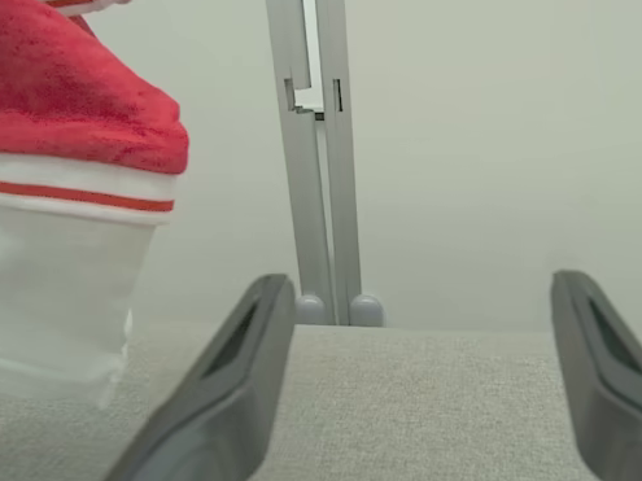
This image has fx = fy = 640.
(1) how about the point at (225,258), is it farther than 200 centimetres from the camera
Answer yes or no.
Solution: no
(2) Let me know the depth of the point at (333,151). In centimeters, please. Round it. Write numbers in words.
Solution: seventy-three centimetres
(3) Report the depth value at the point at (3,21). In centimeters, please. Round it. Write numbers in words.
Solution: twenty centimetres
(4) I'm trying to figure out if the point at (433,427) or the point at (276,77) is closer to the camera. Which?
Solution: the point at (433,427)
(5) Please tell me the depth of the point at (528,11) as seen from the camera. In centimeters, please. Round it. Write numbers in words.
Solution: sixty-three centimetres
